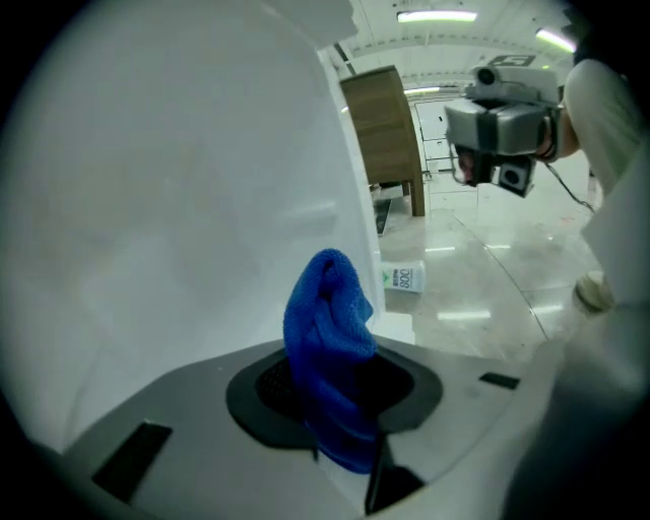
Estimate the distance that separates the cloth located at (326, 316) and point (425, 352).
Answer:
Approximately 6cm.
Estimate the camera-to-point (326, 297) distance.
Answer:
8cm.
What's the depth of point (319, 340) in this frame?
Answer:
Depth: 7cm.
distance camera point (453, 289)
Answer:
It's roughly 26cm from the lens.
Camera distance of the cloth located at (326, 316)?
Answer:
It's about 8cm away.
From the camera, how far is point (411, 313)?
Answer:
Close to 24cm.
